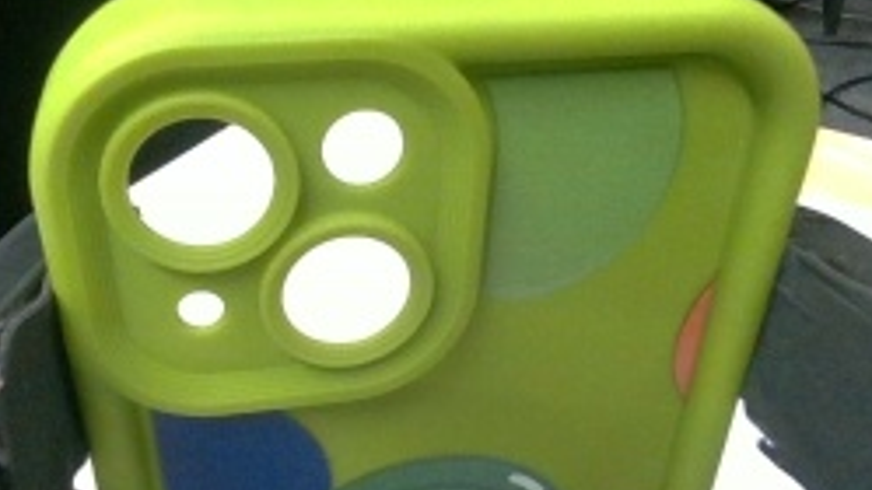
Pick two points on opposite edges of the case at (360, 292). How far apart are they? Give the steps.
Real size ≈ 7.3 cm
Opposite edges: (54, 292), (768, 292)
Apparent size = 768 − 54 = 714 px
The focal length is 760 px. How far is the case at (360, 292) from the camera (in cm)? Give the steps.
Depth = focal length × real size ÷ apparent size = 760 × 7.3 ÷ 714 = 7.8 cm
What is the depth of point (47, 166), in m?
0.068
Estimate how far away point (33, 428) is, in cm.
7.1
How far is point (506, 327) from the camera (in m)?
0.079
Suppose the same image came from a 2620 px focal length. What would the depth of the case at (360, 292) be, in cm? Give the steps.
Depth = focal length × real size ÷ apparent size = 2620 × 7.3 ÷ 714 = 26.8 cm
